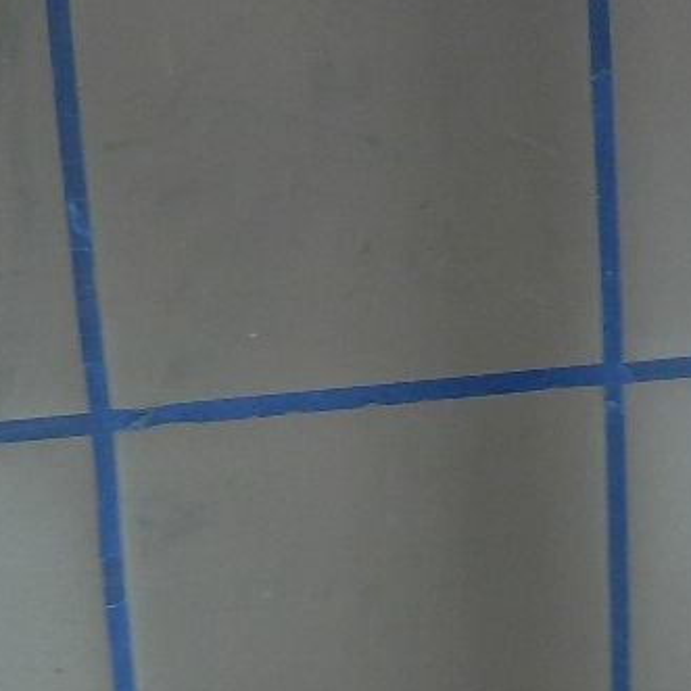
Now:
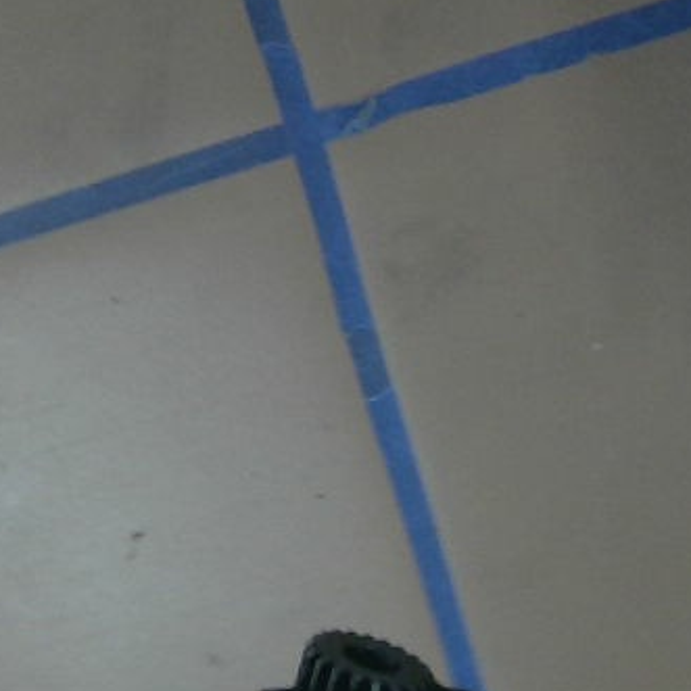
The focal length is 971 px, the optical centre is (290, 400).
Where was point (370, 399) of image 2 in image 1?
[111, 608]
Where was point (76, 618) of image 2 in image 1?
out of view
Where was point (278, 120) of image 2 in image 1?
[86, 411]
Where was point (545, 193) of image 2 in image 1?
[251, 491]
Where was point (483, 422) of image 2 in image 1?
[186, 636]
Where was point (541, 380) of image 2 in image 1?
[230, 613]
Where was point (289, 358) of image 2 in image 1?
[59, 569]
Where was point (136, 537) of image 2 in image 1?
out of view
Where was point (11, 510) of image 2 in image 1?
out of view
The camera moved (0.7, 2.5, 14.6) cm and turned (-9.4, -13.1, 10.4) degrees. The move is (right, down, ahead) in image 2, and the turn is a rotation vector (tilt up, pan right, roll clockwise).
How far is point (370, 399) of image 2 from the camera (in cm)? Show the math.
Match in image 1: (111, 608)
Lens distortion: small
Without the rotation = (111, 608) rotated by (9.4, 13.1, -10.4) degrees = (361, 452)
Disparity in y = 452 - 399 = 53 px
Pixels from centre = 452 - 400 = 52 px
Depth = (focal length * move down - pixels from centre * move ahead) / disparity = (971 * 2.5 - 52 * 14.6) / 53 = (2427.5 - 759.2) / 53 = 1668.3 / 53 = 31.5 cm
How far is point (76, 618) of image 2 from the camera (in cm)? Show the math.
Match in image 1: out of view, so can't triangulate
Estimated depth: about 34.3 cm
